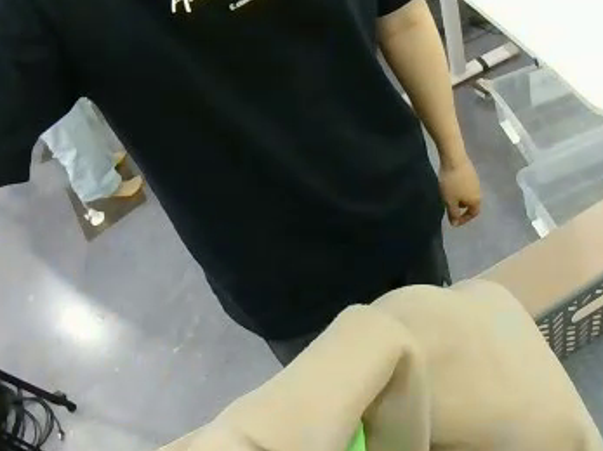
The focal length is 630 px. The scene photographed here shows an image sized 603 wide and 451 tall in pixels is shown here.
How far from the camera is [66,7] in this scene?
1.586 ft

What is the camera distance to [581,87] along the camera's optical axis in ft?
2.809

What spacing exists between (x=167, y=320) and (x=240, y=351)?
0.998ft

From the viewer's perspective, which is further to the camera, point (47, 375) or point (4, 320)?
point (4, 320)

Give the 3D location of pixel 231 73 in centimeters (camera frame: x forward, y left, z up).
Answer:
(56.7, 6.4, 14.1)

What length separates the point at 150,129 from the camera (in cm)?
59.0

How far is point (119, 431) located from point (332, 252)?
130.0 cm

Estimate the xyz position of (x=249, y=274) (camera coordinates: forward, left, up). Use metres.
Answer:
(0.767, 0.064, -0.060)

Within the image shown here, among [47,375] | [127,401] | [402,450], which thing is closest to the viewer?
[402,450]

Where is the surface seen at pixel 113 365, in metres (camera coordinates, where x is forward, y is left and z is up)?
(1.926, 0.604, -0.446)

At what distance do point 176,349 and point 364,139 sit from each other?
53.48 inches

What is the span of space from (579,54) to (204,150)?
2.075ft

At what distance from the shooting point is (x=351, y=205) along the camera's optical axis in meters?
0.723

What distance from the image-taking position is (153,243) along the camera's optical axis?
7.179 feet

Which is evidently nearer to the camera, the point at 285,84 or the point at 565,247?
the point at 285,84

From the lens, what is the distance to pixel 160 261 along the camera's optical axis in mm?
2123

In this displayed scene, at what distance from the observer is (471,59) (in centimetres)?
217.4

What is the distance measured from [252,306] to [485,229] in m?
1.128

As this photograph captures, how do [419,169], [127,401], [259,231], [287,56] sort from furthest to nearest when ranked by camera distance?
[127,401], [419,169], [259,231], [287,56]

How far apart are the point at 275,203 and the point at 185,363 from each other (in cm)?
127.8

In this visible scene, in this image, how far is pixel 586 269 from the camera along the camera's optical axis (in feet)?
2.261

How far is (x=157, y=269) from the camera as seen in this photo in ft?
6.918

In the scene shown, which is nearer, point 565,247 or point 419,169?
point 565,247
